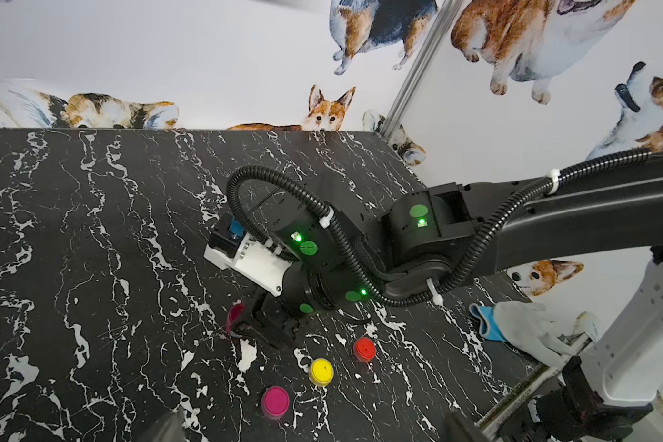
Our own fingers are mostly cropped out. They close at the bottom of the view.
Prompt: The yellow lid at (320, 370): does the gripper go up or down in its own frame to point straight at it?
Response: Down

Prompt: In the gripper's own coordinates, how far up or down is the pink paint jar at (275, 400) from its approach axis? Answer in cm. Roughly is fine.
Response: Down by 24 centimeters

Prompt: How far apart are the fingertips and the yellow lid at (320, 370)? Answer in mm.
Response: 354 millimeters

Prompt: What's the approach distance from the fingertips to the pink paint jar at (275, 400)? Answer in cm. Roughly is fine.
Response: 21 centimeters

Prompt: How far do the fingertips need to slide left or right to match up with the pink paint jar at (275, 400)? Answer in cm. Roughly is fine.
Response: Left by 5 centimeters

